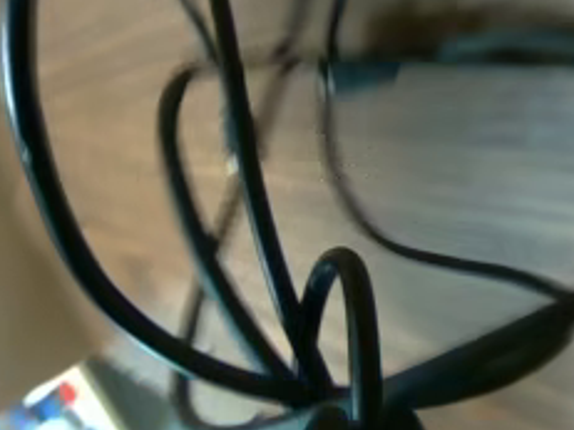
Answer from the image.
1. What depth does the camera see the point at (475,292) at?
275 mm
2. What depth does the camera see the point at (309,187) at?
327 mm
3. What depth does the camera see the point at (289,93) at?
297 mm
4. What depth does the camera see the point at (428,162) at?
254 mm
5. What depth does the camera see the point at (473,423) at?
331 mm
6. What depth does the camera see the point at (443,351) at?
313 mm
